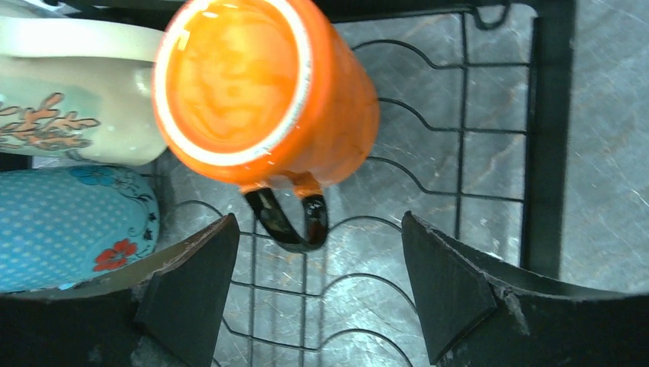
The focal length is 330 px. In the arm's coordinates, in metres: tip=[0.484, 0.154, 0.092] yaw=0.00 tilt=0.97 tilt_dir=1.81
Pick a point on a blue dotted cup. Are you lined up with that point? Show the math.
Blue dotted cup: pixel (69, 230)
Going straight down, the gripper lands at: (359, 214)
Gap right in the picture ≈ -0.149 m
Gap up in the picture ≈ -0.008 m
Picture right, in the arm's axes = (cos(yaw), sin(yaw)) = (cos(0.00), sin(0.00)) = (1.000, 0.000)
Picture up, in the arm's axes = (-sin(yaw), cos(yaw)) = (0.000, 1.000)
Move = gap right × picture right + gap up × picture up = -0.149 × (1.000, 0.000) + (-0.008) × (0.000, 1.000) = (-0.149, -0.008) m
Goal = tip + move = (0.484, 0.154) + (-0.149, -0.008) = (0.335, 0.146) m
Length of the move = √((-0.149)² + (-0.008)²) = 0.149 m
Lined up (within 0.02 m)? 0.149 ≥ 0.02, so no
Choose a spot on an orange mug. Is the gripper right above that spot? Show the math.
Orange mug: pixel (259, 84)
Going straight down, the gripper lands at: (359, 214)
Gap right in the picture ≈ -0.011 m
Gap up in the picture ≈ 0.054 m
Picture right, in the arm's axes = (cos(yaw), sin(yaw)) = (cos(0.00), sin(0.00)) = (1.000, 0.000)
Picture up, in the arm's axes = (-sin(yaw), cos(yaw)) = (0.000, 1.000)
Move = gap right × picture right + gap up × picture up = -0.011 × (1.000, 0.000) + 0.054 × (0.000, 1.000) = (-0.011, 0.054) m
Goal = tip + move = (0.484, 0.154) + (-0.011, 0.054) = (0.473, 0.208) m
Length of the move = √((-0.011)² + 0.054²) = 0.055 m
Lined up (within 0.02 m)? 0.055 ≥ 0.02, so no
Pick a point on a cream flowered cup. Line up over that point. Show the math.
Cream flowered cup: pixel (69, 115)
Going straight down, the gripper lands at: (359, 214)
Gap right in the picture ≈ -0.135 m
Gap up in the picture ≈ 0.055 m
Picture right, in the arm's axes = (cos(yaw), sin(yaw)) = (cos(0.00), sin(0.00)) = (1.000, 0.000)
Picture up, in the arm's axes = (-sin(yaw), cos(yaw)) = (0.000, 1.000)
Move = gap right × picture right + gap up × picture up = -0.135 × (1.000, 0.000) + 0.055 × (0.000, 1.000) = (-0.135, 0.055) m
Goal = tip + move = (0.484, 0.154) + (-0.135, 0.055) = (0.349, 0.209) m
Length of the move = √((-0.135)² + 0.055²) = 0.146 m
Lined up already (within 0.02 m)? 0.146 ≥ 0.02, so no
